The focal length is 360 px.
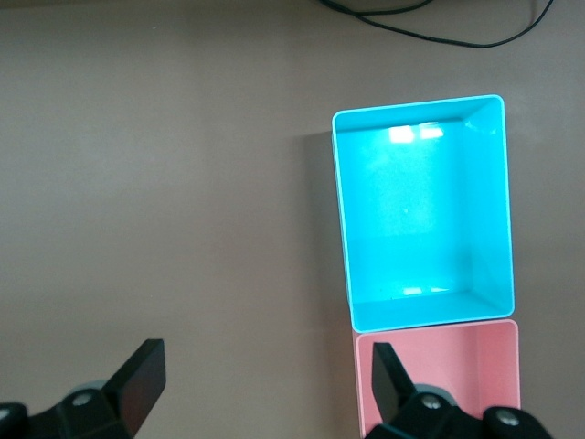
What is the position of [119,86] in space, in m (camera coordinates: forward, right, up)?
(0.588, -0.294, 0.225)

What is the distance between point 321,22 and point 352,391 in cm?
63.9

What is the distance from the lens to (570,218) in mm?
604

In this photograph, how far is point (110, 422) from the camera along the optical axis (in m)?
0.10

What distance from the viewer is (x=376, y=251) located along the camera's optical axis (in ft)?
2.01

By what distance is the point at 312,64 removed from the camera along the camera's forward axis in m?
0.58

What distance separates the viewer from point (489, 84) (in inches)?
23.06

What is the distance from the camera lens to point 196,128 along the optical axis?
1.947 ft

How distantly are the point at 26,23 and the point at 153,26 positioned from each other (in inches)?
8.20

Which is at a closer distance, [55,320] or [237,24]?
[237,24]

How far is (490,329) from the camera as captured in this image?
0.59 m

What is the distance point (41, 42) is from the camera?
581mm

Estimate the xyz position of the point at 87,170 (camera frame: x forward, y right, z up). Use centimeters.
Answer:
(60.0, -35.5, 8.6)

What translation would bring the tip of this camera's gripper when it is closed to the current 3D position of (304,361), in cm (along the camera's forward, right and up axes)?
(46.5, 2.9, -19.1)

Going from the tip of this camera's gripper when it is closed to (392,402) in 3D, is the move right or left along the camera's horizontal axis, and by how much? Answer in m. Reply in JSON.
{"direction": "right", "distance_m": 0.044}

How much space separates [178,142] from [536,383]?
30.00 inches

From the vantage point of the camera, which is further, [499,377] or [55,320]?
[55,320]

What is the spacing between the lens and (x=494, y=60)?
582 millimetres

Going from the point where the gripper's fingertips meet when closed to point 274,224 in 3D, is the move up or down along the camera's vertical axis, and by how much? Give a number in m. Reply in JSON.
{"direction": "up", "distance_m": 0.054}

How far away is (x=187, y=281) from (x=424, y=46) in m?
0.56

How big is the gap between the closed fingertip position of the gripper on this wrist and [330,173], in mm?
464

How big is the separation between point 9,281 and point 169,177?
0.34 m

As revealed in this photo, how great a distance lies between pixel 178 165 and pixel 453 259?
0.50m

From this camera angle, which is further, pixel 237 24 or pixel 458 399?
pixel 458 399

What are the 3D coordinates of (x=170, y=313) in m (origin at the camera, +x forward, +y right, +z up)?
(0.622, -0.219, -0.163)
